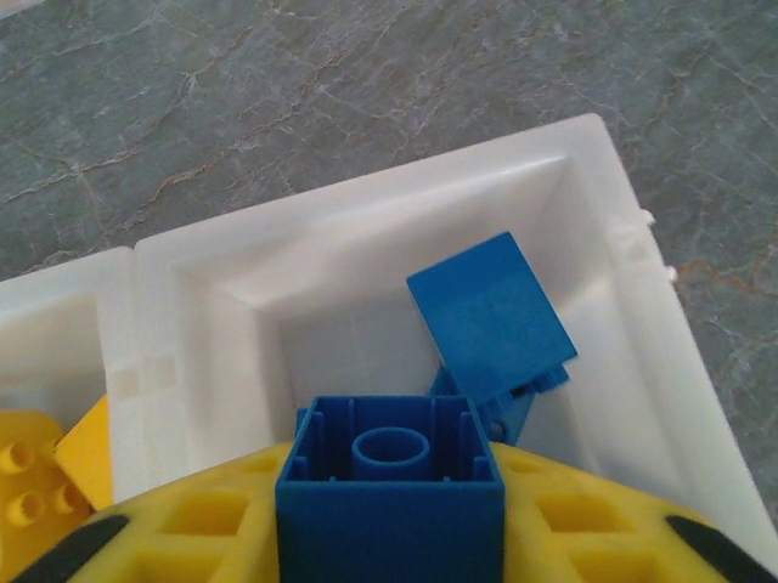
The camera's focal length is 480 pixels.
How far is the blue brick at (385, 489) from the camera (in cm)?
7.0
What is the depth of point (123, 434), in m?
0.11
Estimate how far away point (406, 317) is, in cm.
18.4
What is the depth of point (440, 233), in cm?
13.2
